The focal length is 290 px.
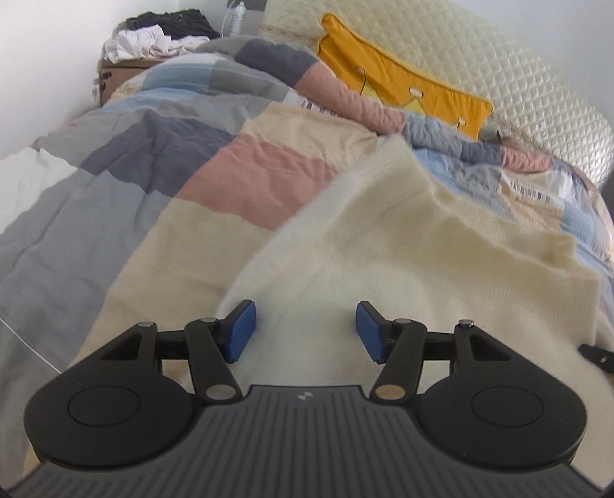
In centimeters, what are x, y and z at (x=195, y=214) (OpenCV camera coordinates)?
(-10.4, -2.4, 25.3)

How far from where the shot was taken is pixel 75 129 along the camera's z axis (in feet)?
1.047

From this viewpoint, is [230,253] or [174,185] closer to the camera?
[230,253]

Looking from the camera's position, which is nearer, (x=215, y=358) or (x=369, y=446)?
(x=369, y=446)

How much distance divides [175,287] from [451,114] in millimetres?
893

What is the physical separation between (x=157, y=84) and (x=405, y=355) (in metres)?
0.651

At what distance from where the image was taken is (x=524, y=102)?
0.801 m

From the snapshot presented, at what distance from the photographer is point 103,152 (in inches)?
11.17

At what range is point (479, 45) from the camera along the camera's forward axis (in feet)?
2.410

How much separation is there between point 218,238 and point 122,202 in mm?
108

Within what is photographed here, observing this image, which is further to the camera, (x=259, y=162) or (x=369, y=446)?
(x=259, y=162)

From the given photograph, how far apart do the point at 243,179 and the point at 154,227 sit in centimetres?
12.4

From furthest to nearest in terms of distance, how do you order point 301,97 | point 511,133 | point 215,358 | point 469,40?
point 511,133 > point 469,40 > point 301,97 > point 215,358

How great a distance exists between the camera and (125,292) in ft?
0.565

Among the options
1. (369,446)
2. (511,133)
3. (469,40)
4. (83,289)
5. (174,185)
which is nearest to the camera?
(369,446)

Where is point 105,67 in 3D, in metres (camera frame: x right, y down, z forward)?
(-0.703, -0.600, 0.672)

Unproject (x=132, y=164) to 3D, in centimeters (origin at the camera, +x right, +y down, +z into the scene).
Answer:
(-20.1, -8.7, 27.7)

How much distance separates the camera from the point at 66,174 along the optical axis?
0.784 ft

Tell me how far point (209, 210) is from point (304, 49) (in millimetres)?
475

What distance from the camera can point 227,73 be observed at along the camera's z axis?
496 millimetres

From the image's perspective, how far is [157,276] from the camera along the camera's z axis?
193 mm

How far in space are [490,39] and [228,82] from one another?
0.972 meters

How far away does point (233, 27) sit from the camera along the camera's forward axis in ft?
2.933
